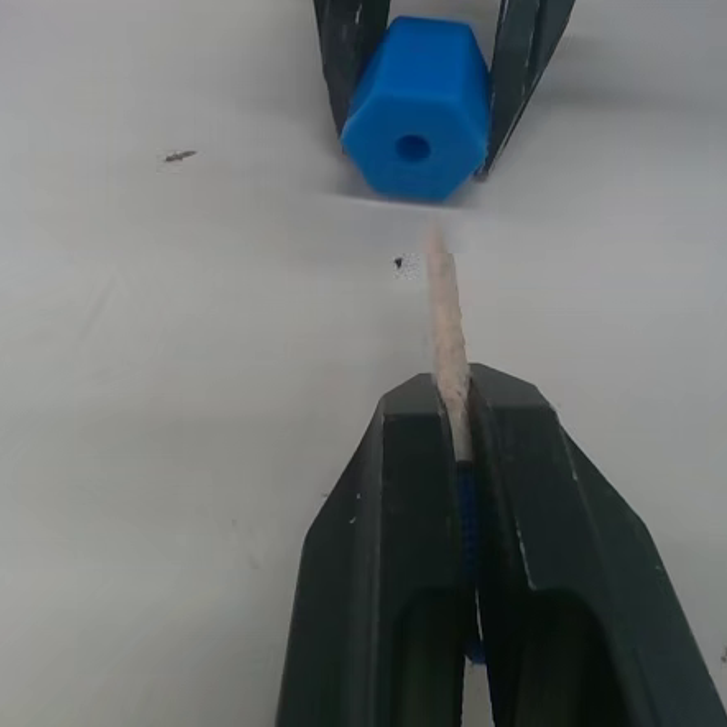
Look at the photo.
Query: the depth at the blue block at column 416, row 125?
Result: 13.4 centimeters
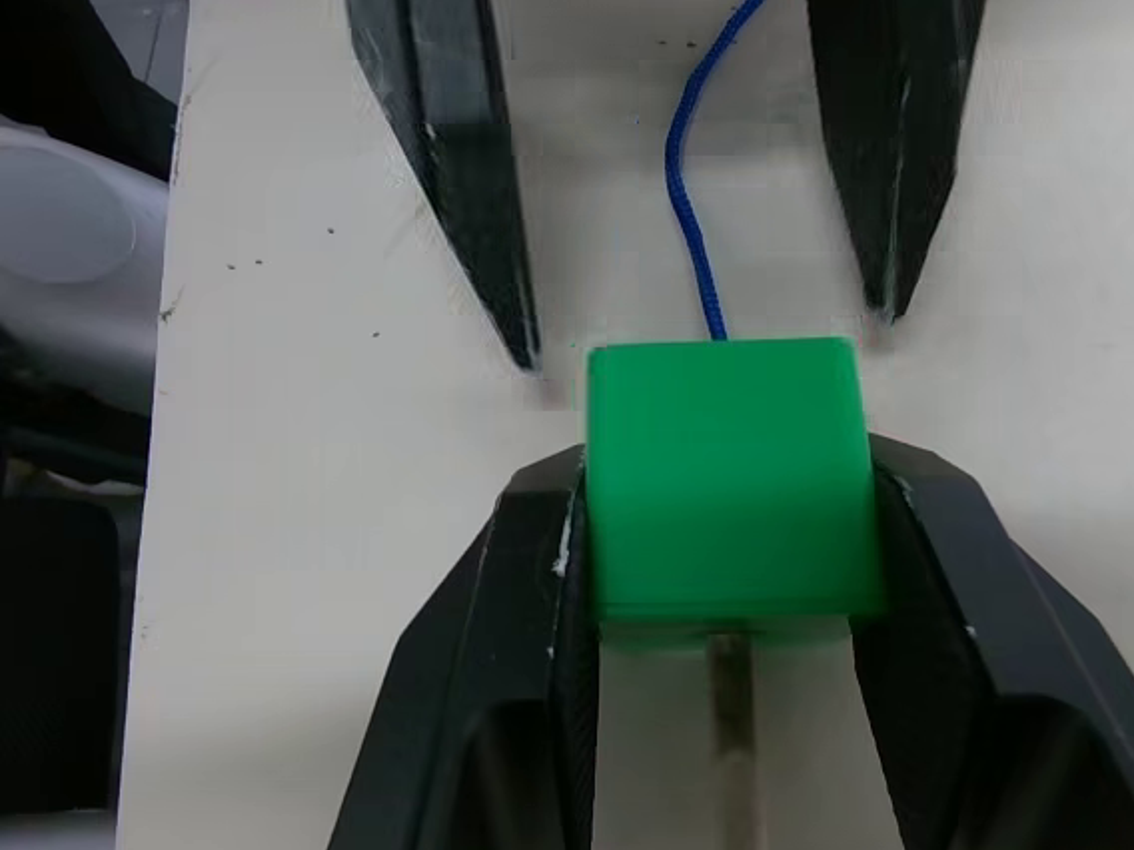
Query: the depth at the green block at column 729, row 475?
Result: 7.6 centimeters
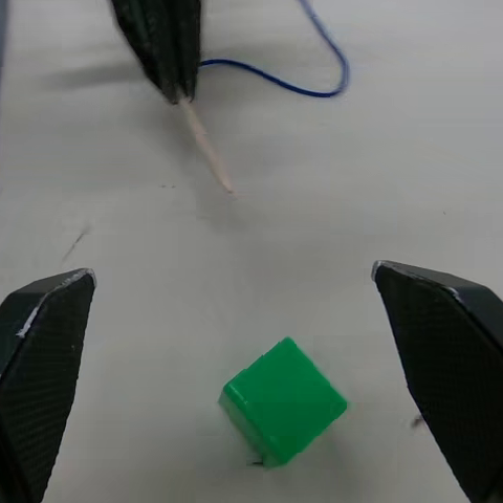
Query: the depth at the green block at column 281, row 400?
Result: 12.0 centimeters
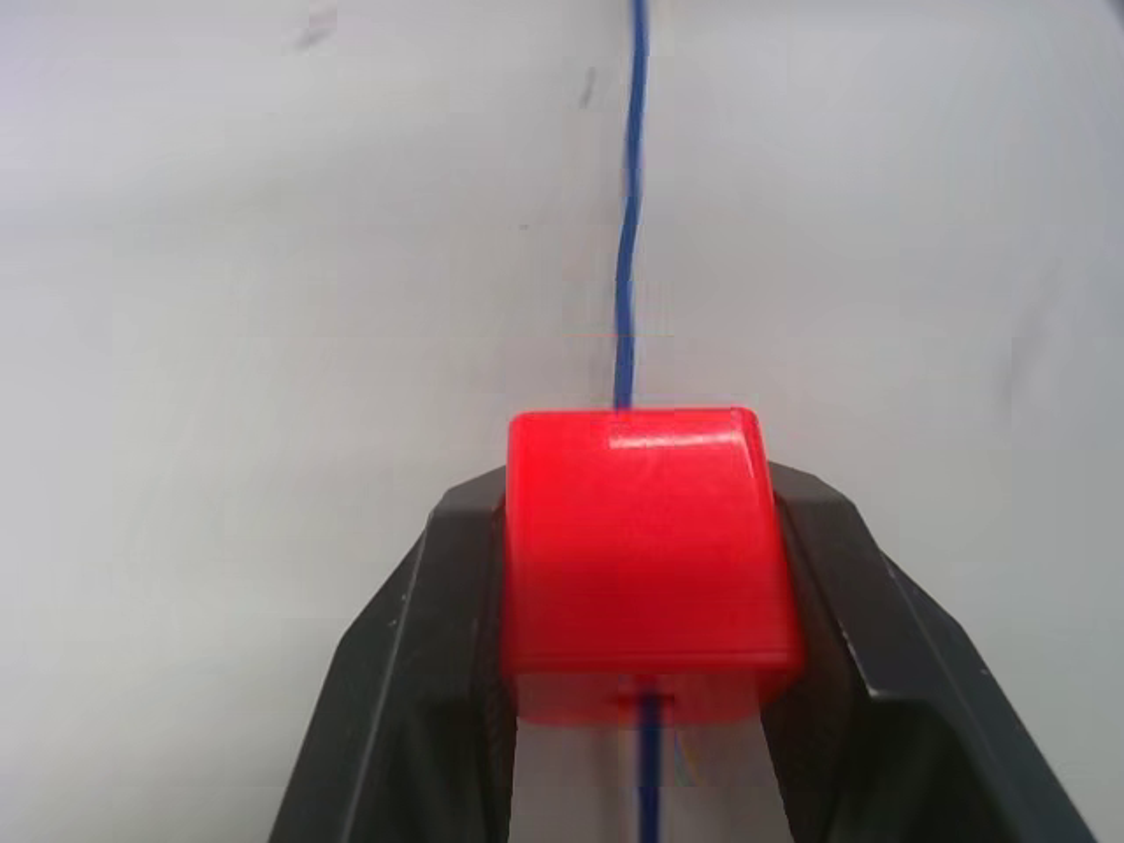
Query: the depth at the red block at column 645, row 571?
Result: 6.9 centimeters
